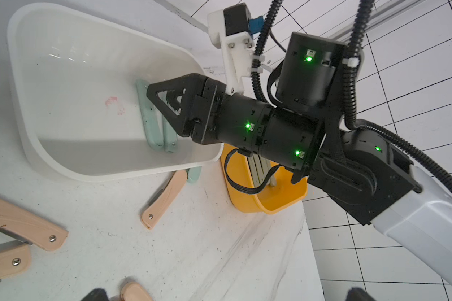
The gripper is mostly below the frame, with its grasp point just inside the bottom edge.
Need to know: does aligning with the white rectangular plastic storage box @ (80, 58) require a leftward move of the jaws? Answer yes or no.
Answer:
yes
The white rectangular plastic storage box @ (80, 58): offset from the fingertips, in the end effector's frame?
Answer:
6.7 inches to the left; 2.3 inches up; 9.9 inches forward
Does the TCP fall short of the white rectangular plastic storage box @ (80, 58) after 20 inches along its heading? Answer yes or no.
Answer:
no
